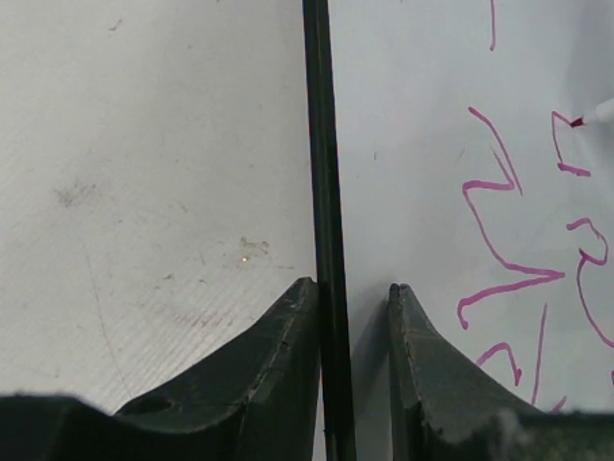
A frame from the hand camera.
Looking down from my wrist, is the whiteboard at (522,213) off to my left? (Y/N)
N

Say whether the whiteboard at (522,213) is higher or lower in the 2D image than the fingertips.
higher

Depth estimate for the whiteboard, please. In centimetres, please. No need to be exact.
20cm

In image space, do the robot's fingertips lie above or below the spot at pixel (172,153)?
below

